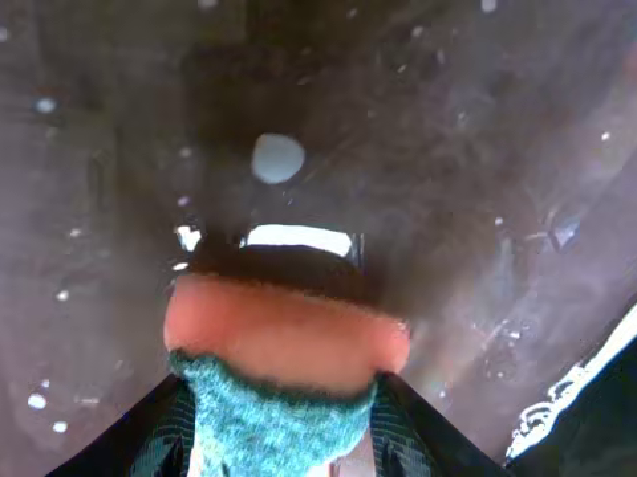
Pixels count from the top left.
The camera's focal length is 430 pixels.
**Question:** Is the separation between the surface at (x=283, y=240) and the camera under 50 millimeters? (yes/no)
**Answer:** no

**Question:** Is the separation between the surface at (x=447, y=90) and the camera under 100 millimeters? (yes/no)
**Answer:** yes

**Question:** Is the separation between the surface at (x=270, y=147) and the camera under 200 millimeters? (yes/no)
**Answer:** yes

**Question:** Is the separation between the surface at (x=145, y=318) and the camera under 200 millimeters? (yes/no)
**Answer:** yes

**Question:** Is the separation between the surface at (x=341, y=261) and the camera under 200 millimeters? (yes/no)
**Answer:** yes

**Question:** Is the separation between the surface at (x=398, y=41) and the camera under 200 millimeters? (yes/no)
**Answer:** yes

